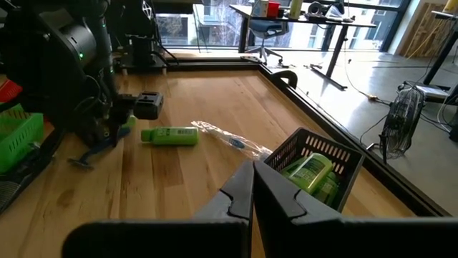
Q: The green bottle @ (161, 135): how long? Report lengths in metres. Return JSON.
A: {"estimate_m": 0.097}
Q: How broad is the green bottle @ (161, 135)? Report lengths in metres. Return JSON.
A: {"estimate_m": 0.031}
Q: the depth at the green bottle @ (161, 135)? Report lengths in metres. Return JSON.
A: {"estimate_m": 0.396}
